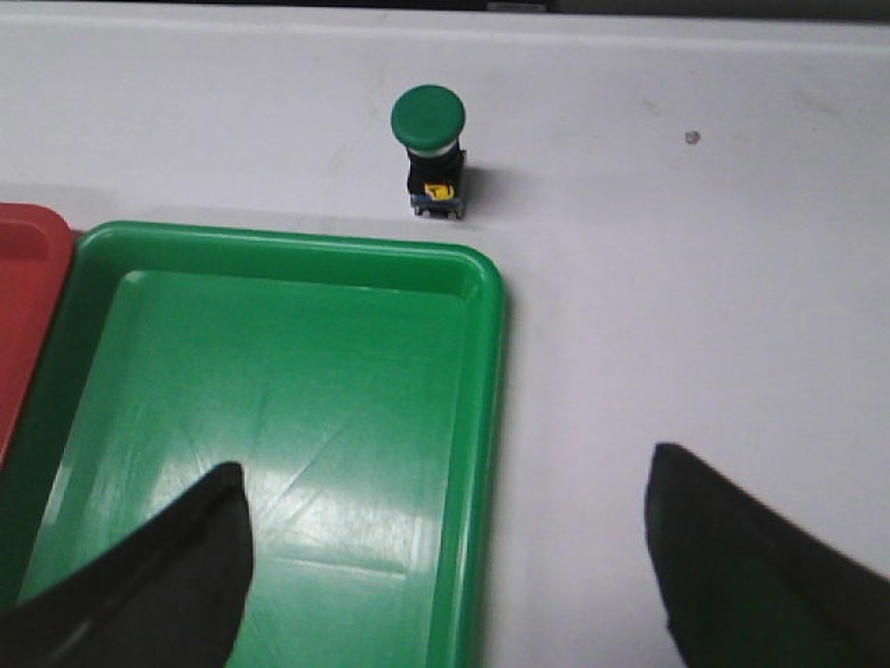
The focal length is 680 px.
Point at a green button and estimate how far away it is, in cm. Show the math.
Position in the image: (427, 118)
Opposite edges: (391, 118), (465, 118)
Span in the image = 465 − 391 = 74 px
Physical span ≈ 3.7 cm
Depth = focal length × physical span / span in the image = 680 × 3.7 / 74 = 34.0 cm
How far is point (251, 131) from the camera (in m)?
0.45
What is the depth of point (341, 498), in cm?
35.2
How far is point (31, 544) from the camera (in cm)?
35.5
